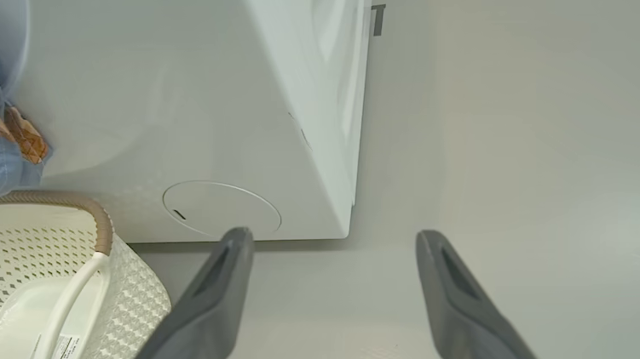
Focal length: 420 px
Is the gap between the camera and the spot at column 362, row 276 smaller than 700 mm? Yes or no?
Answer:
yes
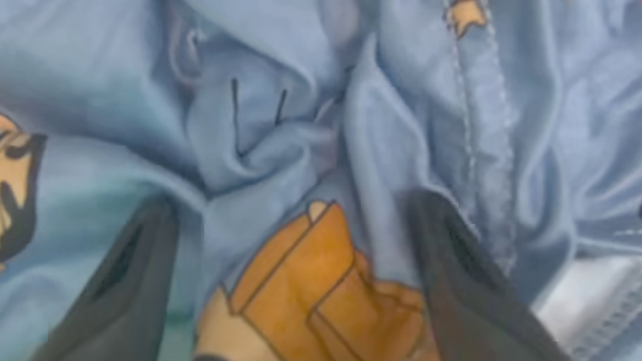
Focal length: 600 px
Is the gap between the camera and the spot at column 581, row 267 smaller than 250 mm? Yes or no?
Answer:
yes
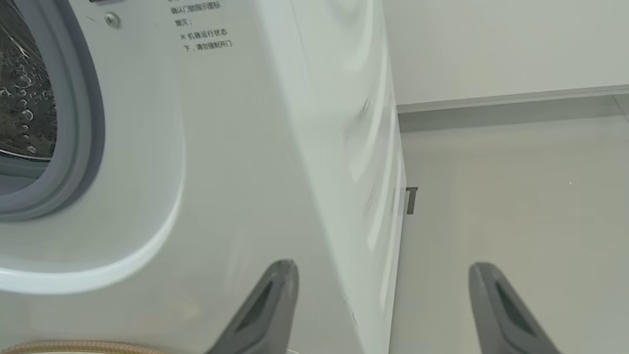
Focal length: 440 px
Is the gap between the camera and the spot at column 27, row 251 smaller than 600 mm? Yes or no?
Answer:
yes
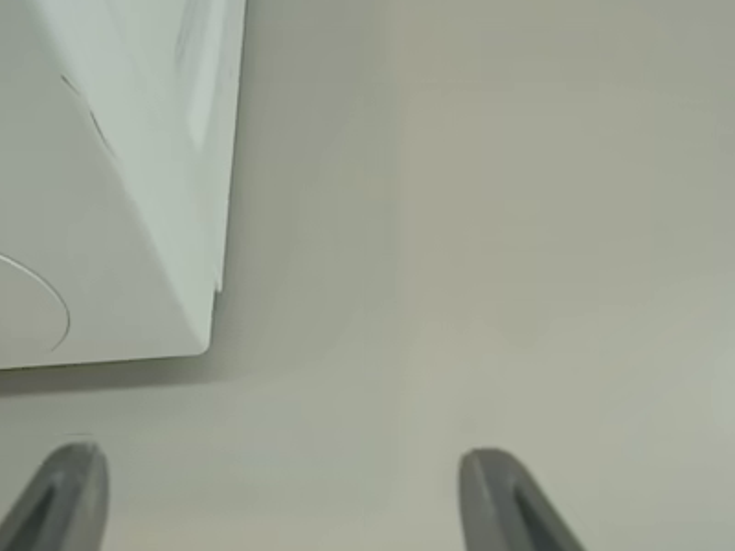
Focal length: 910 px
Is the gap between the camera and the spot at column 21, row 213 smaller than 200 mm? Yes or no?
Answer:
no
